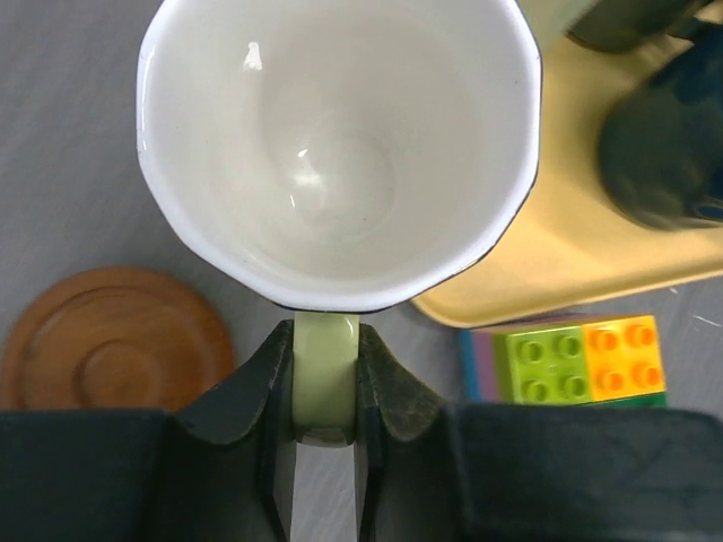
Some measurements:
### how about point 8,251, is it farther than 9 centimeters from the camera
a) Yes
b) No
a) Yes

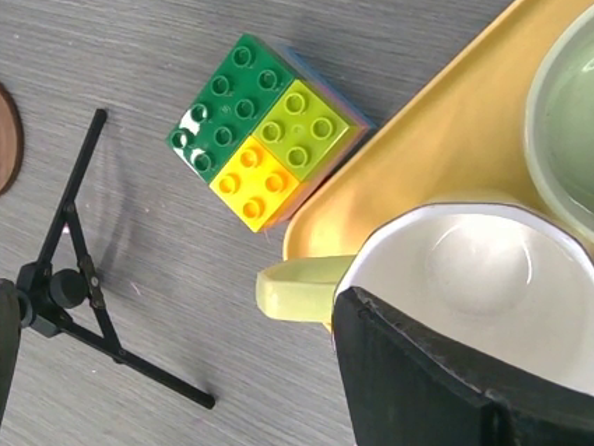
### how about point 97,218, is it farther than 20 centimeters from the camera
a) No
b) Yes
b) Yes

